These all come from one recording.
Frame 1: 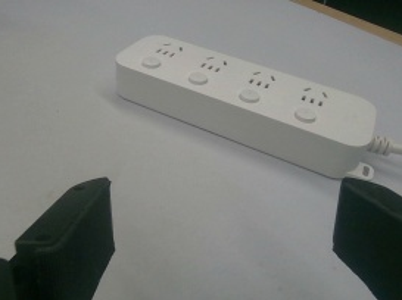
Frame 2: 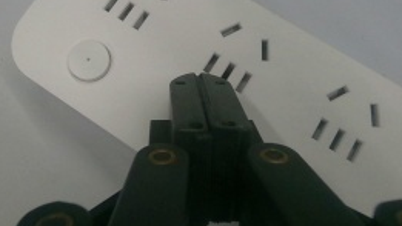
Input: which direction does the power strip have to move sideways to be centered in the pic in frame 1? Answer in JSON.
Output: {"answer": "left"}
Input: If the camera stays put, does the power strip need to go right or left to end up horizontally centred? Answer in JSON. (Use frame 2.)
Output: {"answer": "right"}
